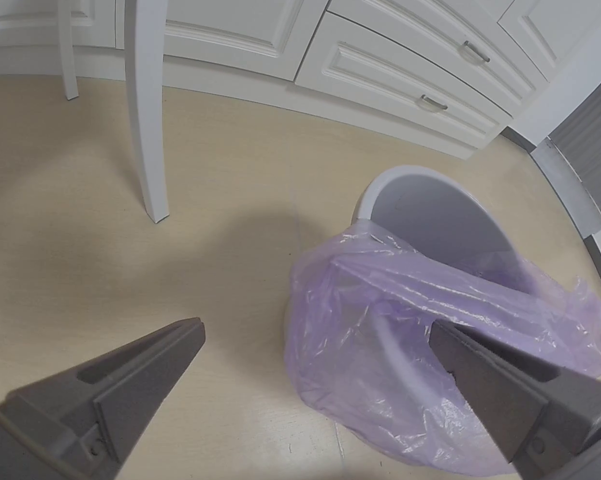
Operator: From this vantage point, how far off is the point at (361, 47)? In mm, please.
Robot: about 434 millimetres
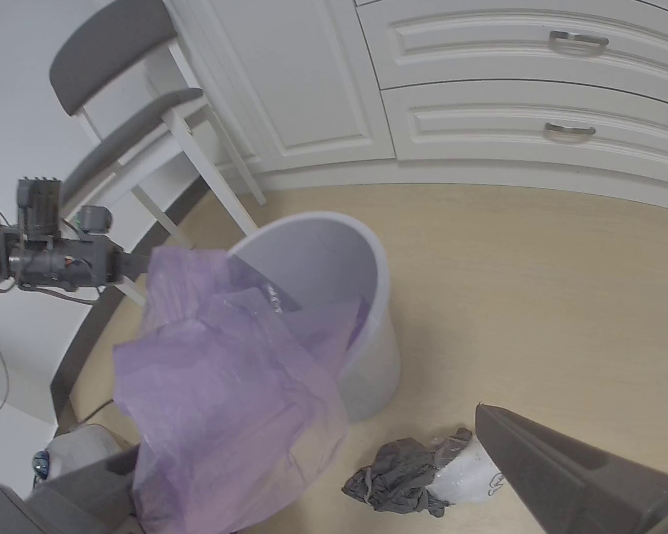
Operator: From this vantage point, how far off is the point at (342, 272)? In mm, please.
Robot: about 350 millimetres
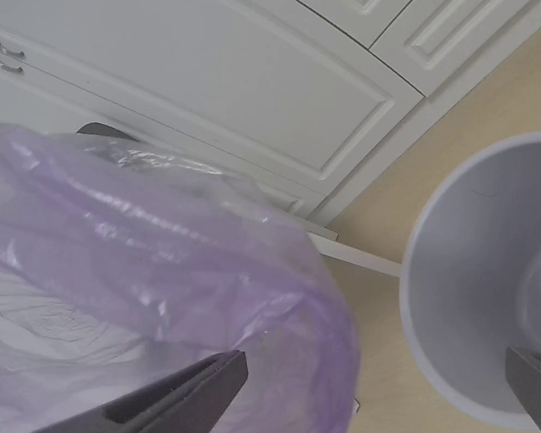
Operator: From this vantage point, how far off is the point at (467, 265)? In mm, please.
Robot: about 258 millimetres
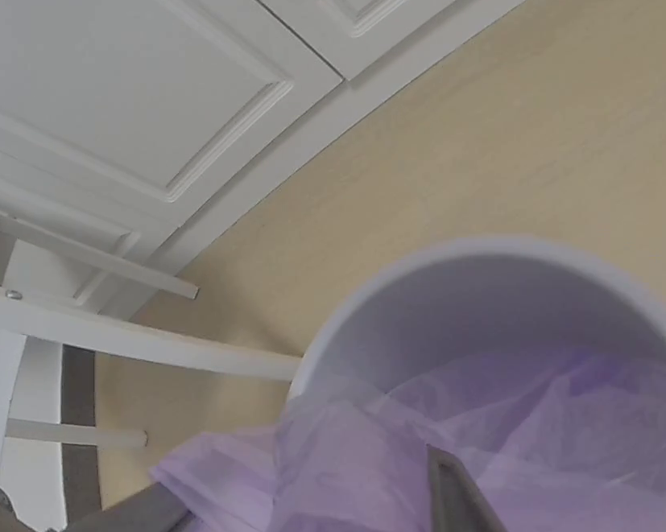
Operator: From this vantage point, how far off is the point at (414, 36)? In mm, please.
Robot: about 525 millimetres
